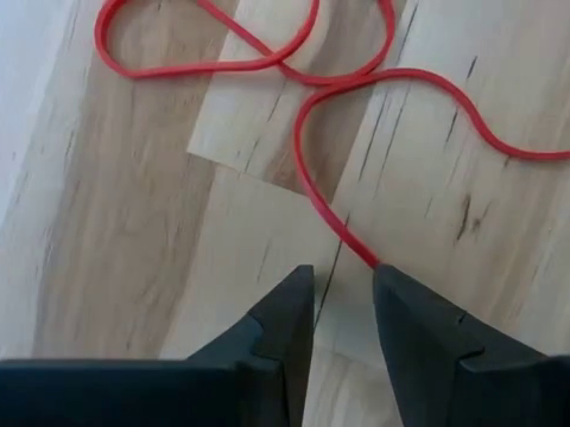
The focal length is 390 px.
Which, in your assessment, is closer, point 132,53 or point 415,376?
point 415,376

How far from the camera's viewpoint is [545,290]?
10.4 centimetres

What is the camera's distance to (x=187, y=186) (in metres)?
0.112

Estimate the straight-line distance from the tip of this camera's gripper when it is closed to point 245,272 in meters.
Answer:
0.030

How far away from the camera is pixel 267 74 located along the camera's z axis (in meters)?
0.108

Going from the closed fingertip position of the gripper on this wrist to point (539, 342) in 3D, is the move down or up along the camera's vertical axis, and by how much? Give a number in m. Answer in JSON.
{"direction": "down", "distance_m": 0.017}

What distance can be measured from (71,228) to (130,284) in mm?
23

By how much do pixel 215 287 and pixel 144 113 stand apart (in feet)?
0.175

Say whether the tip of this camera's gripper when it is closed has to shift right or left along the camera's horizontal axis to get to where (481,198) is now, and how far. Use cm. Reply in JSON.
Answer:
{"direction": "right", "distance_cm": 3.7}

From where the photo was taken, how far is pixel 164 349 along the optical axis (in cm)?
11.5

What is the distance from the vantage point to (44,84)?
11.4 centimetres

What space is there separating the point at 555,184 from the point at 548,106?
22 mm

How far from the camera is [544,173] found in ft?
0.338

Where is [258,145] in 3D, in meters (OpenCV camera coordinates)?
(-0.007, -0.019, 0.109)

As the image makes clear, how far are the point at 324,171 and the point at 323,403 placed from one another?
68 millimetres

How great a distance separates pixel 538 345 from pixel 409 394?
0.055 metres

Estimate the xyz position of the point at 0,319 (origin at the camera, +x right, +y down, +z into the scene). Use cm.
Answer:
(-8.3, 3.1, 11.8)

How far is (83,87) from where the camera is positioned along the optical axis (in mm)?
113

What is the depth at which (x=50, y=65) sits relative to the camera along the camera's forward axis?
0.113m

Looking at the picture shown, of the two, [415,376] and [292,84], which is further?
[292,84]

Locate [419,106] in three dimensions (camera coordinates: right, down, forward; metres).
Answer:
(0.038, -0.030, 0.105)

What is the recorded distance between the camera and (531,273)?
10.5 centimetres

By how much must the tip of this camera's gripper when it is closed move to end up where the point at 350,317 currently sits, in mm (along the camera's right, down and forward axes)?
(1, 10, 1)

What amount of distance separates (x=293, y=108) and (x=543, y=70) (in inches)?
2.78
